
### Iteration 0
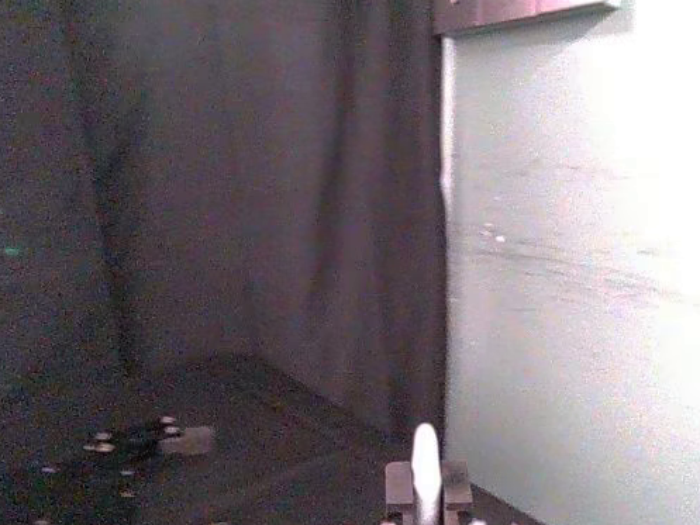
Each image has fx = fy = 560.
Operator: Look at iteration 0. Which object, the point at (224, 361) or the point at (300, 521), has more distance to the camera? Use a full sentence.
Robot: Given the point at (224, 361) and the point at (300, 521), the farther one from the lens is the point at (224, 361).

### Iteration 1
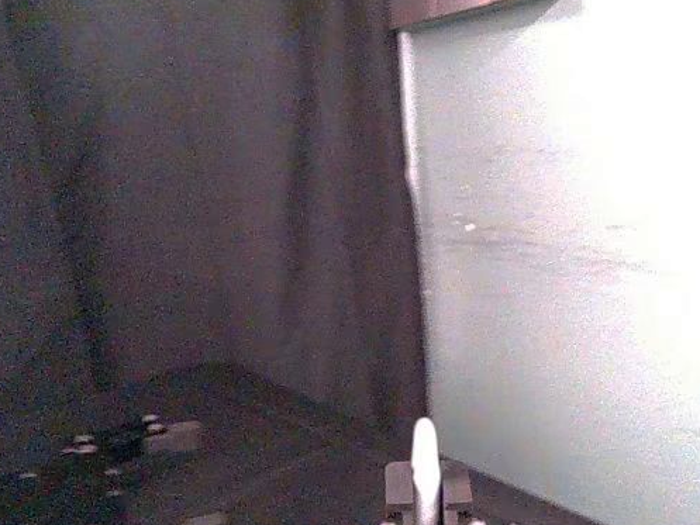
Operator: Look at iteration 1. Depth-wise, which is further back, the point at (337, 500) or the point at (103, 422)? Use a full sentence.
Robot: Of the point at (337, 500) and the point at (103, 422), the one farther from the camera is the point at (103, 422).
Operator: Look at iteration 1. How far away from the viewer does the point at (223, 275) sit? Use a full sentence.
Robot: The point at (223, 275) is at a depth of 32.8 in.
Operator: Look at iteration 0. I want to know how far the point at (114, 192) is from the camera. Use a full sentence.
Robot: The camera's distance to the point at (114, 192) comes out to 29.0 in.
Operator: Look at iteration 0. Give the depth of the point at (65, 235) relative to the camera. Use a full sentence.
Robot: Relative to the camera, the point at (65, 235) sits at a depth of 28.3 in.
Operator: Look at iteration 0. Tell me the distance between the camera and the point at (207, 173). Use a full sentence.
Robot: The point at (207, 173) has a depth from the camera of 30.9 in.
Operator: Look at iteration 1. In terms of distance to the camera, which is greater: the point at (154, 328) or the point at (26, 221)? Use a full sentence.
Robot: Comparing how far the point at (154, 328) and the point at (26, 221) are from the camera, the farther is the point at (154, 328).
